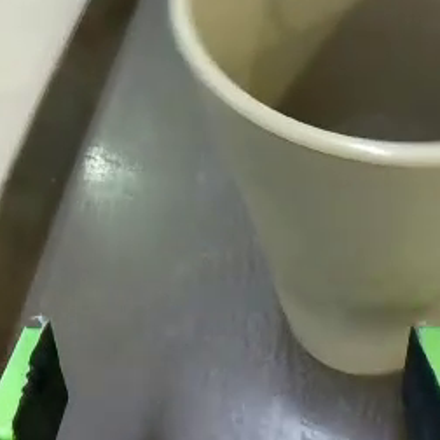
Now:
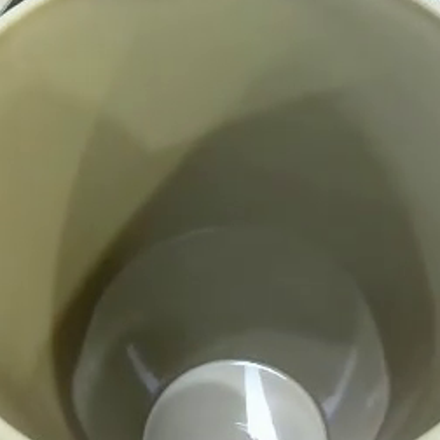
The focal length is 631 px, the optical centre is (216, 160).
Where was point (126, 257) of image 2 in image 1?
[304, 105]
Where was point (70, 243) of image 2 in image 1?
[270, 88]
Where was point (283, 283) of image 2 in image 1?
[425, 118]
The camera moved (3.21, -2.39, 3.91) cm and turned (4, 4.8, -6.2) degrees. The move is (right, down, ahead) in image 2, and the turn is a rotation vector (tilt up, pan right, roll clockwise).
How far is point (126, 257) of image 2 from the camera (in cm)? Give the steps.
In image 1: (304, 105)
Lens distortion: small
Corrected for the turn = (304, 105) rotated by (-4, -4.8, 6.2) degrees = (253, 156)
Parallax in x = 253 - 126 = 127 px
Pixels from centre = 253 - 216 = 37 px
Depth = (focal length * move right - pixels from centre * move ahead) / parallax = (631 * 3.21 - 37 * 3.91) / 127 = (2025.51 - 144.67) / 127 = 1880.84 / 127 = 14.8 cm
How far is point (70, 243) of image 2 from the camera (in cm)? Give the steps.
In image 1: (270, 88)
Lens distortion: small
Corrected for the turn = (270, 88) rotated by (-4, -4.8, 6.2) degrees = (222, 136)
Parallax in x = 222 - 70 = 152 px
Pixels from centre = 222 - 216 = 6 px
Depth = (focal length * move right - pixels from centre * move ahead) / parallax = (631 * 3.21 - 6 * 3.91) / 152 = (2025.51 - 23.46) / 152 = 2002.05 / 152 = 13.2 cm
